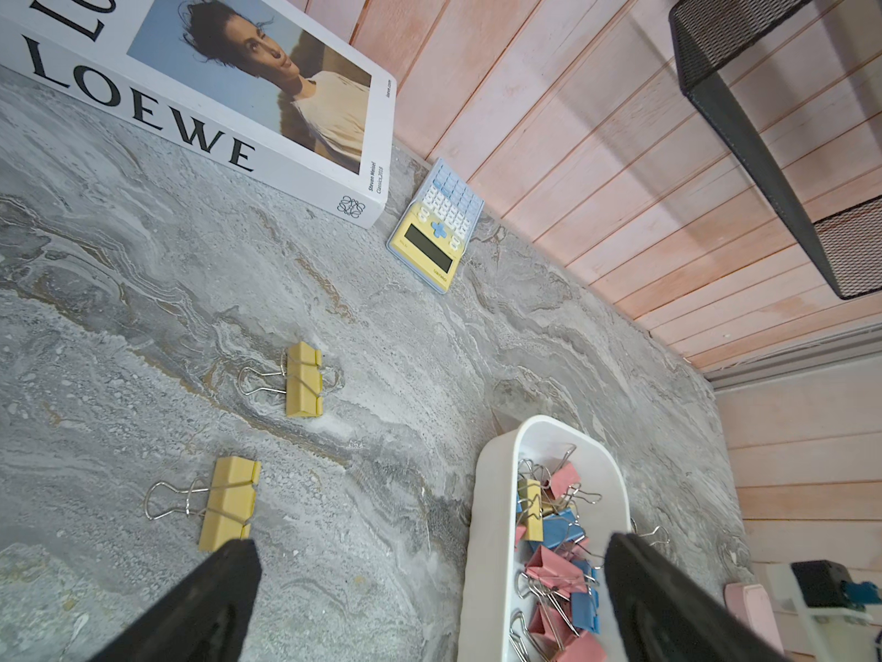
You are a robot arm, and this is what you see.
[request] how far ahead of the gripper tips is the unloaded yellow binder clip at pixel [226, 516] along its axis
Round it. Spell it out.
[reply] nine centimetres
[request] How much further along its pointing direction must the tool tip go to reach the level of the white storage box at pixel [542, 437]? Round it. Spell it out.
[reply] twenty-two centimetres
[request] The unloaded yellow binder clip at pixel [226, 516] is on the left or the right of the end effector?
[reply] left
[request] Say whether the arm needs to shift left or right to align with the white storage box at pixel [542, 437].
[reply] right
